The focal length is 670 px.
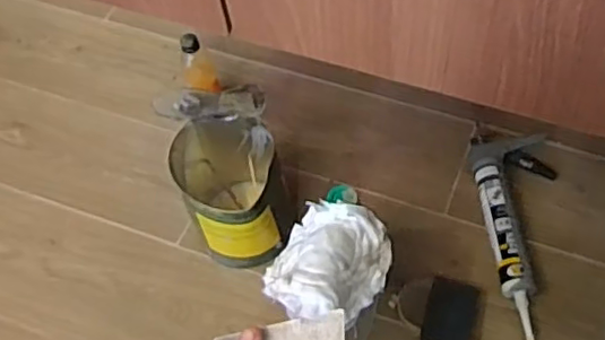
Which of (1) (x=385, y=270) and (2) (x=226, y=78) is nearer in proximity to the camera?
(1) (x=385, y=270)

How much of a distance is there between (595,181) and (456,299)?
0.343m

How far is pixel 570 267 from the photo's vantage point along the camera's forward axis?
1.002 metres

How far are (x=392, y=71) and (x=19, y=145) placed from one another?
892 mm

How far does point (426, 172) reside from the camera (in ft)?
3.713

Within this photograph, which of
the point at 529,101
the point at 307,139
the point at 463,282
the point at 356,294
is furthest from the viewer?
the point at 307,139

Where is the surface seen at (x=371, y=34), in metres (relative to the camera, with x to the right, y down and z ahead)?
(0.052, -0.099, 0.494)

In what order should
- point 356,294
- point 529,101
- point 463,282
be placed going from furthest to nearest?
point 463,282 → point 356,294 → point 529,101

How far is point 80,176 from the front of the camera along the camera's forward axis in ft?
3.999

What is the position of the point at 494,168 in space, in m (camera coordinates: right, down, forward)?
(0.309, -0.001, 1.051)

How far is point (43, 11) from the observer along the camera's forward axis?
1.361 meters

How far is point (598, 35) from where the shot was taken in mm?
406

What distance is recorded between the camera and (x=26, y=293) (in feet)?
3.524

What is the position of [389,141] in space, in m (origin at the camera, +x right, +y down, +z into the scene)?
(0.155, -0.049, 1.168)

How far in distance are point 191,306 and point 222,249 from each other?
0.357 feet

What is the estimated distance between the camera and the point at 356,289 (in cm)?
82.0

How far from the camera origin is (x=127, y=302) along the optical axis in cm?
103.6

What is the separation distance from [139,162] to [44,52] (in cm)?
34.7

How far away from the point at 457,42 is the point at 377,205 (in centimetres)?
67.9

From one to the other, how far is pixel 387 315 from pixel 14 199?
0.659 m

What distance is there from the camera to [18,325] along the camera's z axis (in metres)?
1.038

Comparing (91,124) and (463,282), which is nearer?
(463,282)

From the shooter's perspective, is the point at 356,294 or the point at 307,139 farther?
the point at 307,139
